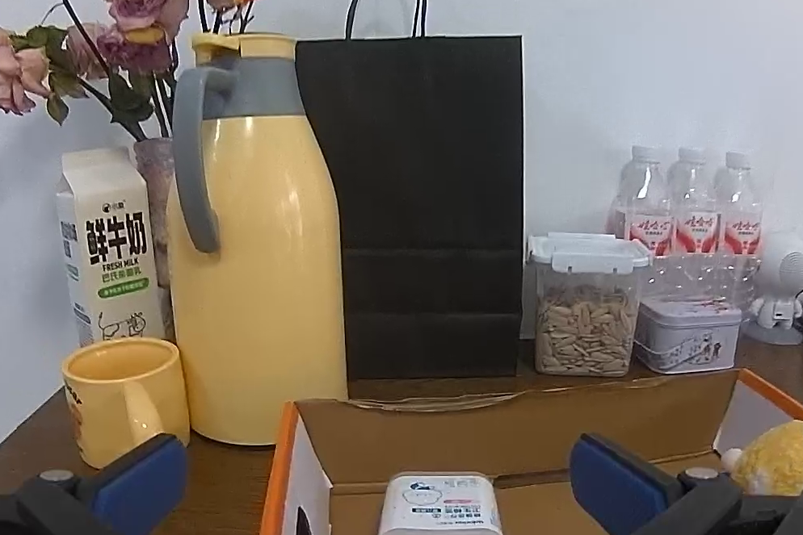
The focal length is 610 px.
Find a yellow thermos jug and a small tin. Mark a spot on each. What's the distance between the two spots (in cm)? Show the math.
Yellow thermos jug: at (254, 268), depth ≈ 42.5 cm
Small tin: at (687, 336), depth ≈ 55.9 cm
Offset in the image plane ≈ 40.9 cm
Depth offset = 55.9 - 42.5 = 13.4 cm
Straight-line distance = √(offset in the image plane² + depth offset²) = √(40.9² + 13.4²) = 43.0 cm
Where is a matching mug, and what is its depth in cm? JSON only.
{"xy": [124, 397], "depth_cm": 38.6}
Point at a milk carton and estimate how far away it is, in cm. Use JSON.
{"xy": [104, 252], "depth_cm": 50.3}
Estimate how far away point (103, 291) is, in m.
0.51
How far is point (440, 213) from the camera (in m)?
0.56
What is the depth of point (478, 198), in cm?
55.3
